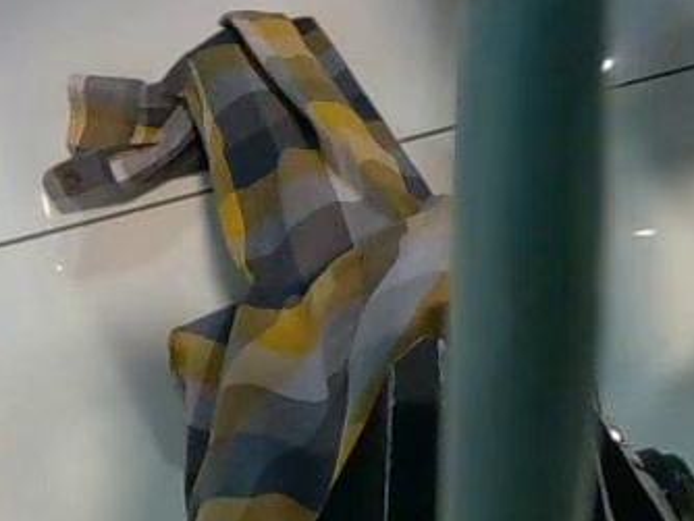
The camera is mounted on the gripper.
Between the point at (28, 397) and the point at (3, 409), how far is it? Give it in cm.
About 2.4 centimetres.
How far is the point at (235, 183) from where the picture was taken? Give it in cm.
About 52.5 centimetres.
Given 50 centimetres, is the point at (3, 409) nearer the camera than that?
Nope.
